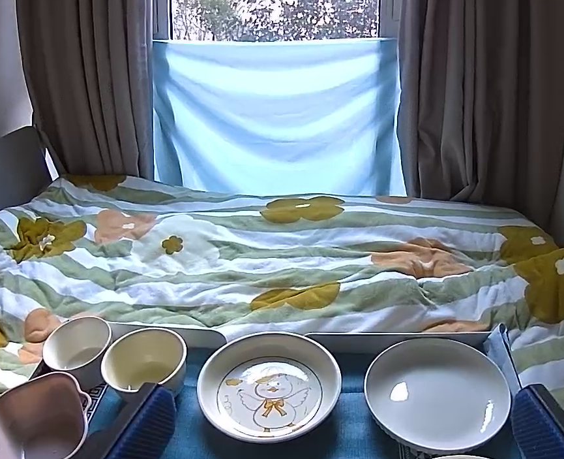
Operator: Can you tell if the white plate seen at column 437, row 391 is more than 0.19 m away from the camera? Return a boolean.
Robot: True
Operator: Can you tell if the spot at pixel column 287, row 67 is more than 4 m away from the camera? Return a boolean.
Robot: False
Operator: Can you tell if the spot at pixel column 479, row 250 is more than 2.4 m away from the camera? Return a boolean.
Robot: False
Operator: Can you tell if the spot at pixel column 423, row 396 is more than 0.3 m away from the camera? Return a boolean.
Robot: True
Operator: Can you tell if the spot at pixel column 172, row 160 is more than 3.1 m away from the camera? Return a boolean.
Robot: False
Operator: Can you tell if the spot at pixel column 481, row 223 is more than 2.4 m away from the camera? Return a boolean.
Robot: False
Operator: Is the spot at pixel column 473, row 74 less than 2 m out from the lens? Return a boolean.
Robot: True
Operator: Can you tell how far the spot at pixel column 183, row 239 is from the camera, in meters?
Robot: Approximately 1.21 m.
